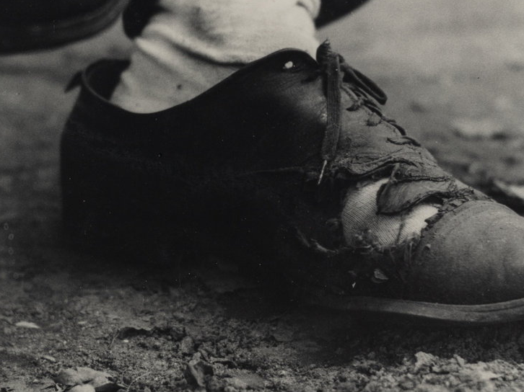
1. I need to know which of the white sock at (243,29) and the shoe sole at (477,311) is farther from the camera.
The white sock.
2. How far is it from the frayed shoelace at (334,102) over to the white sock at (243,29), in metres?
0.081 m.
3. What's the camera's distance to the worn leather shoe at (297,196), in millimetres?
778 mm.
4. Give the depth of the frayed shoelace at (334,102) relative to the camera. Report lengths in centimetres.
78.1 cm.
